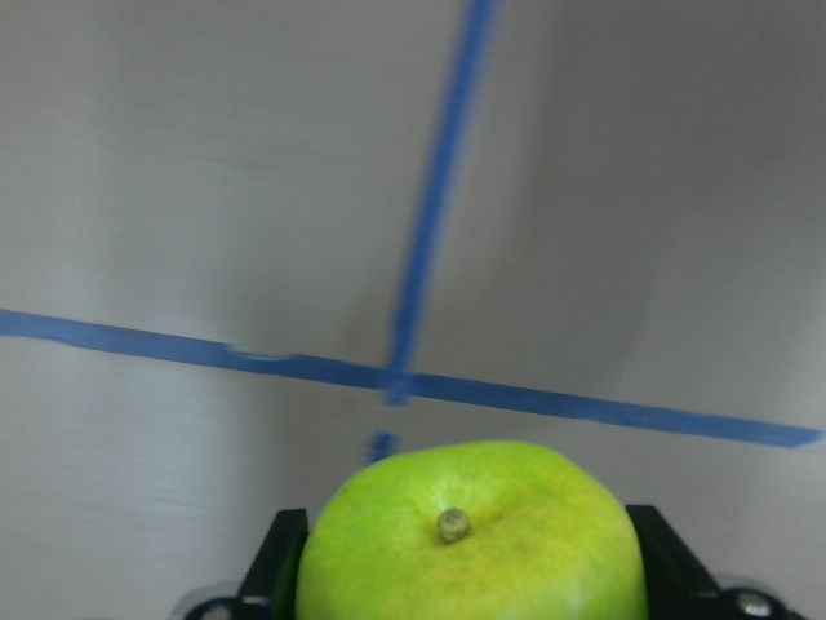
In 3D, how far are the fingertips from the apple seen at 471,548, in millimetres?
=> Around 37mm
